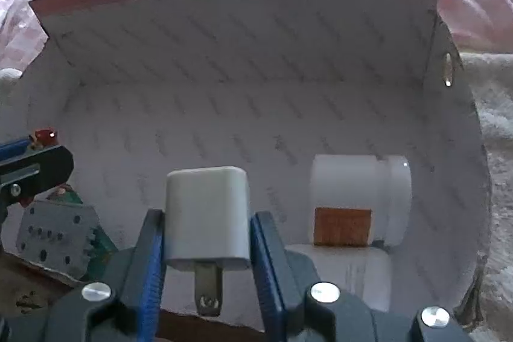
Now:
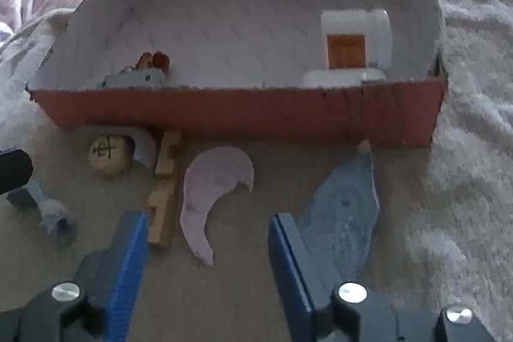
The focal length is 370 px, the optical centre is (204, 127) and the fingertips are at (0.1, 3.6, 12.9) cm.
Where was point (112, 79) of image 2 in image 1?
[40, 206]
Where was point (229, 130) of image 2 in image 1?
[173, 319]
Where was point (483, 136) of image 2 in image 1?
[503, 334]
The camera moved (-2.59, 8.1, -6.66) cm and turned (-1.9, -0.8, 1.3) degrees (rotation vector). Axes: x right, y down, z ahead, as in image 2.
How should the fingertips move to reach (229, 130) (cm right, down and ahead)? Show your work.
Match in image 1: (173, 319)
Lens distortion: too large to triangulate
Depth by eye ≈ 22.0 cm
Right of the camera = (x − centre x) × depth ÷ focal length = (229 − 204) × 22.0 ÷ 370 = 1.5 cm
Down from the camera = (y − centre y) × depth ÷ focal length = (130 − 127) × 22.0 ÷ 370 = 0.2 cm
From the fingertips = (right, down, depth) − fingertips = (1.5, 0.2, 22.0) − (0.1, 3.6, 12.9) = (1.4, -3.4, 9.1) cm
Is that point where the fingertips would close? no
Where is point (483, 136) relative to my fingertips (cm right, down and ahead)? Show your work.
Match in image 1: (503, 334)
Lens distortion: too large to triangulate
Depth by eye ≈ 17.3 cm
Right of the camera ≈ 16.4 cm
Down from the camera ≈ 0.5 cm
From the fingertips = (right, down, depth) − fingertips = (16.4, 0.5, 17.3) − (0.1, 3.6, 12.9) = (16.3, -3.1, 4.4) cm
Is that point where the fingertips would close? no
